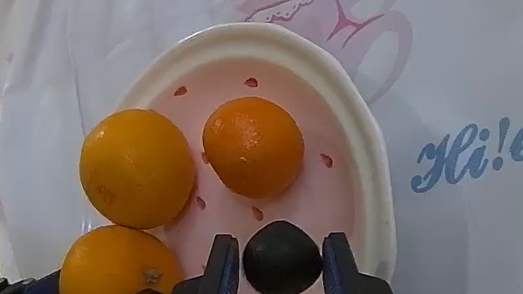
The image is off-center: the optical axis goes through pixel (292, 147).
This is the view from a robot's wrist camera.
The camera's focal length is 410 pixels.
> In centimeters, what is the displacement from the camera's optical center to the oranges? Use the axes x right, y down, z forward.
-6.5, 1.1, 18.0
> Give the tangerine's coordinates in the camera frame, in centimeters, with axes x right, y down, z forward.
-1.0, 0.1, 15.7
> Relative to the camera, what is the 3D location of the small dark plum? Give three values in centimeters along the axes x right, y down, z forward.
0.1, 3.4, 11.8
